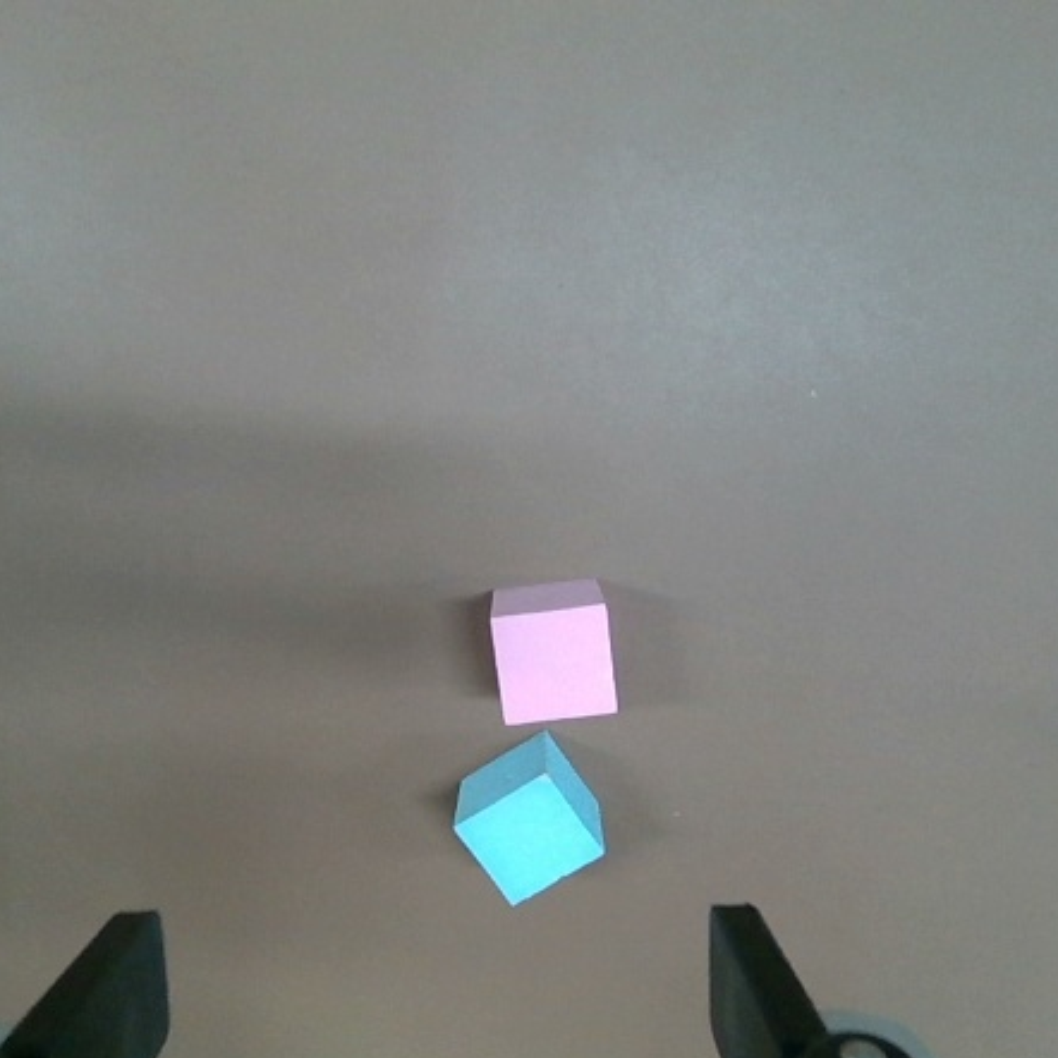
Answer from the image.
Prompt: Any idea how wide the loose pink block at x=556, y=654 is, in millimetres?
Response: 61

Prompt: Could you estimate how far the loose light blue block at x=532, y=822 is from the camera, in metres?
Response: 0.50

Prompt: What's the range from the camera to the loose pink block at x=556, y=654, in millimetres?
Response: 475

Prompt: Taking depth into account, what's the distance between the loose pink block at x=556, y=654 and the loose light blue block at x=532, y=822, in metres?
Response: 0.10

